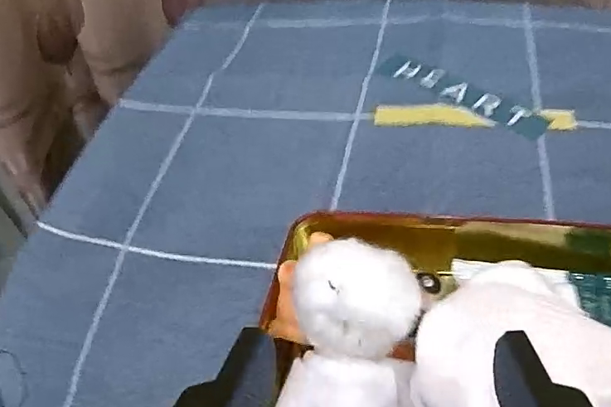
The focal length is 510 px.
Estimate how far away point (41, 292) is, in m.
0.26
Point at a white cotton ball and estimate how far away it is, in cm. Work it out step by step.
Position in the image: (356, 294)
Edge pixels: (292, 291), (421, 304)
Apparent size = √((421 - 292)² + (304 - 291)²) = 130 px
True size ≈ 4.5 cm
Depth = focal length × true size / apparent size = 510 × 4.5 / 130 = 17.7 cm
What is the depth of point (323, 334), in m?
0.17
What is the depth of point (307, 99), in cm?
36.2
